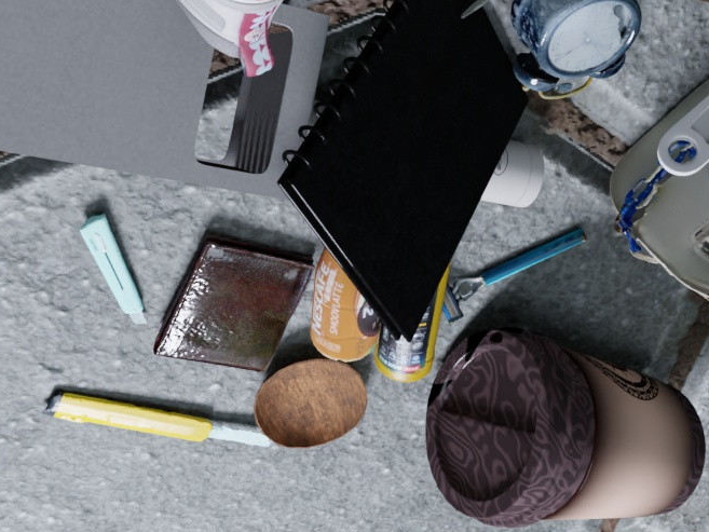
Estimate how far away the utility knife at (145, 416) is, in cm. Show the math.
Edges: (49, 402), (272, 444)
True span parallel to the image plane ≈ 20.2 cm
Span in the image = √((272 - 49)² + (444 - 402)²) = 227 px
Focal length ≈ 990 px
Distance from the camera = focal length × true span / span in the image = 990 × 20.2 / 227 = 88.1 cm
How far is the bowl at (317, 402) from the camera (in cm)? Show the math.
Edges: (254, 401), (367, 400)
True span parallel to the image plane ≈ 10.2 cm
Span in the image = √((367 - 254)² + (401 - 400)²) = 113 px
Distance from the camera = focal length × true span / span in the image = 990 × 10.2 / 113 = 89.4 cm
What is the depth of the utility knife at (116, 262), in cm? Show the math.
Edges: (90, 217), (136, 324)
True span parallel to the image plane ≈ 9.2 cm
Span in the image = √((136 - 90)² + (324 - 217)²) = 116 px
Distance from the camera = focal length × true span / span in the image = 990 × 9.2 / 116 = 78.5 cm
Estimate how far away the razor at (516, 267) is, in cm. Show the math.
Edges: (443, 310), (579, 225)
True span parallel to the image plane ≈ 14.2 cm
Span in the image = √((579 - 443)² + (310 - 225)²) = 160 px
Distance from the camera = focal length × true span / span in the image = 990 × 14.2 / 160 = 87.9 cm
